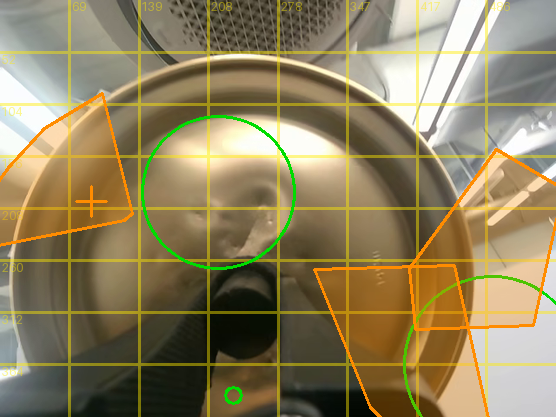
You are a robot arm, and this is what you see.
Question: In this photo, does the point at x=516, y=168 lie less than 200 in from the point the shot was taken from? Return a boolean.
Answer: true

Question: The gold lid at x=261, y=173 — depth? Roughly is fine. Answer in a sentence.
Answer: The gold lid at x=261, y=173 is at a depth of 6 in.

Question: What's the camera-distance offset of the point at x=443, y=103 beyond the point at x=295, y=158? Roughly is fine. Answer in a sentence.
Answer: Relative to the point at x=295, y=158, the point at x=443, y=103 is further back by 82 in.

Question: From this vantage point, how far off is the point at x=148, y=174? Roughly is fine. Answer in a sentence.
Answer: The camera sees the point at x=148, y=174 at a depth of 6 in.

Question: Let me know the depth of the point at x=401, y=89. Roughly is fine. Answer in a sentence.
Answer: Measured from the camera, the point at x=401, y=89 is 96 in away.

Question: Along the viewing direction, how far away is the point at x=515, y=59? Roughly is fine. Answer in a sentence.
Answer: The range from the camera to the point at x=515, y=59 is 100 in.

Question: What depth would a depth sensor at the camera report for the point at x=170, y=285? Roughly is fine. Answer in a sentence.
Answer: The image puts the point at x=170, y=285 at a depth of 6 in.

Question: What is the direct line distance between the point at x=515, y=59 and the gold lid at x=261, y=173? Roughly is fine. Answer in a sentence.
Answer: From the point at x=515, y=59 to the gold lid at x=261, y=173 it is 125 in.

